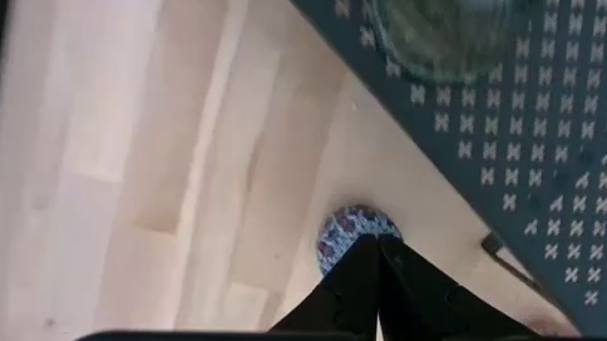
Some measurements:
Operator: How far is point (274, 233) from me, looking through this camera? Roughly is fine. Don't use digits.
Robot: thirty-two centimetres
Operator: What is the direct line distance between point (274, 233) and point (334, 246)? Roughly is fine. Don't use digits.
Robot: six centimetres
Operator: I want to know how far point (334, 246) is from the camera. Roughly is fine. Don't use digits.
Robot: twenty-eight centimetres
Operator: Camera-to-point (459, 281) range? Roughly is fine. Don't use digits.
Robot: thirty-two centimetres
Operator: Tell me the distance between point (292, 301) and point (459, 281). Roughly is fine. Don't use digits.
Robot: fourteen centimetres
